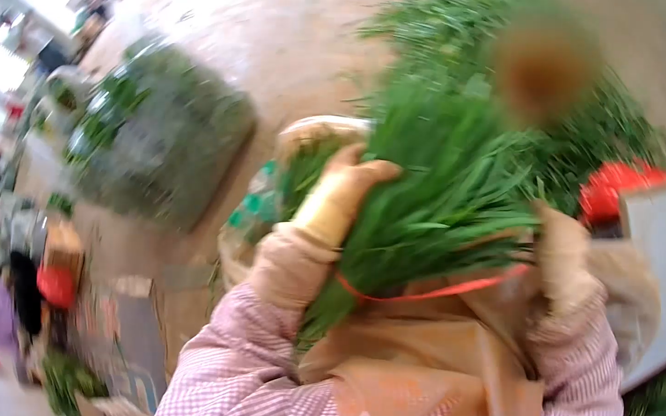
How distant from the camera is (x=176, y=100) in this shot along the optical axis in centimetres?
64.7

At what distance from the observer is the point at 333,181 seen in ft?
1.010

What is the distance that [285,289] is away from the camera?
0.298 meters

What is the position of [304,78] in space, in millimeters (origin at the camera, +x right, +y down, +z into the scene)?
(-112, -517, 1041)

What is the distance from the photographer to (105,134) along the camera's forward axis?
53.5 cm

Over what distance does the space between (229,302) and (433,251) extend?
0.246 m

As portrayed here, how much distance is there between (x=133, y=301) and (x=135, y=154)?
81.2 cm

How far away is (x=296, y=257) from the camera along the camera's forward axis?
29.0 cm

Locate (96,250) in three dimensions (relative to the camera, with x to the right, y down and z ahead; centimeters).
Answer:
(-136.1, 27.4, 118.8)

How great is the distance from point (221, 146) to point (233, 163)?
0.311 feet

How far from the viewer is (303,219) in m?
0.298

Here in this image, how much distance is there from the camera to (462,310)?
34.1cm

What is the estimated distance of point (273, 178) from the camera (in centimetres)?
85.4

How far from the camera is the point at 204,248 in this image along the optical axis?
947 mm

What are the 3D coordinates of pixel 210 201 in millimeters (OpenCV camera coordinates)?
(-429, -18, 923)
